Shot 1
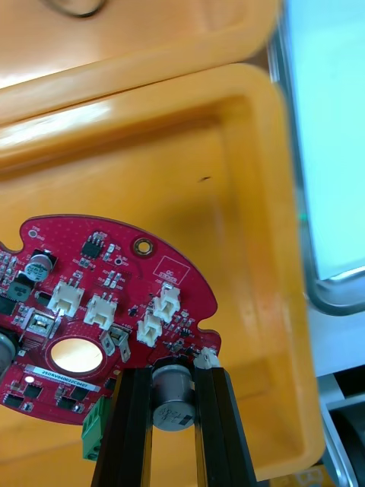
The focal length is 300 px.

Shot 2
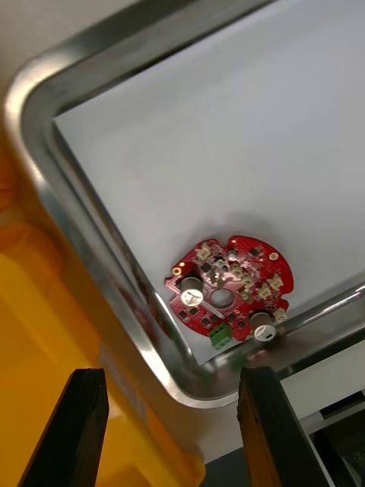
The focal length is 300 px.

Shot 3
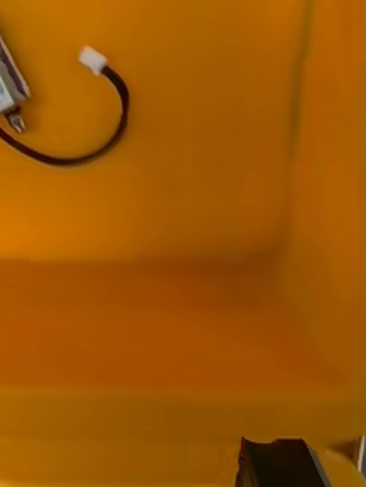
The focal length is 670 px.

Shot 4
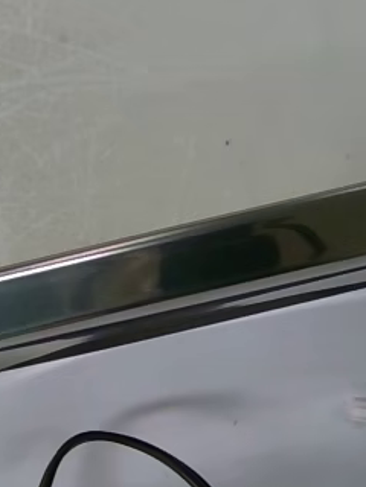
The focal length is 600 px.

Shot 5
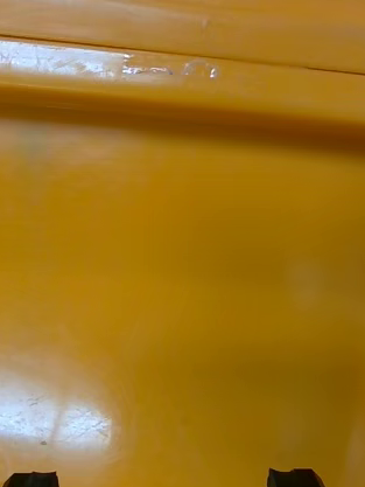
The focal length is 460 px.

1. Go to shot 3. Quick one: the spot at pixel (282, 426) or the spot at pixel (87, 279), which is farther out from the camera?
spot at pixel (87, 279)
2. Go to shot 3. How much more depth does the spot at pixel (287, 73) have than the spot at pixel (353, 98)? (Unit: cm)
3.2
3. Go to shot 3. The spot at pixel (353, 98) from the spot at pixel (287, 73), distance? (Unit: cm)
3.8
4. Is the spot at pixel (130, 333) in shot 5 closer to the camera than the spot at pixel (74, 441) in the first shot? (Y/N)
Y
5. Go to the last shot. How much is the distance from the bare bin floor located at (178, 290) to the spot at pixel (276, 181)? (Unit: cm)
7.5
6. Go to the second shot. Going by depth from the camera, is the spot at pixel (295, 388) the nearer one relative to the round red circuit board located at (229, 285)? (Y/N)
N
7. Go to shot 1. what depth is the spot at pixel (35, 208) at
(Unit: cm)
22.4
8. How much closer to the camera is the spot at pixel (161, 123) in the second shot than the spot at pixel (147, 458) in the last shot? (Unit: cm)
8.0
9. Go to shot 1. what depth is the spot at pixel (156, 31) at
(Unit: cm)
19.5
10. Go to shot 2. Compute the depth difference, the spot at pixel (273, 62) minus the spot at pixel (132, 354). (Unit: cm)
-4.7
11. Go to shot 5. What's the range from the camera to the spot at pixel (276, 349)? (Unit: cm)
25.4
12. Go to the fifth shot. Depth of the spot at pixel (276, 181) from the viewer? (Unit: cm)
23.0
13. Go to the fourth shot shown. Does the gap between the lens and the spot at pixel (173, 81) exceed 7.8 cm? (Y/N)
Y
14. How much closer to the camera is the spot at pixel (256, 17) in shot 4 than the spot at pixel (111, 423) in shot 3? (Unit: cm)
4.8
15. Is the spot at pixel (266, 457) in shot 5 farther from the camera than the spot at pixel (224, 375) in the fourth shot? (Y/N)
Y
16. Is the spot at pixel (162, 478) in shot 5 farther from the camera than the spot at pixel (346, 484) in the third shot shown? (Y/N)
Y
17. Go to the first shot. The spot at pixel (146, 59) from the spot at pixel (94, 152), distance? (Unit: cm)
8.9
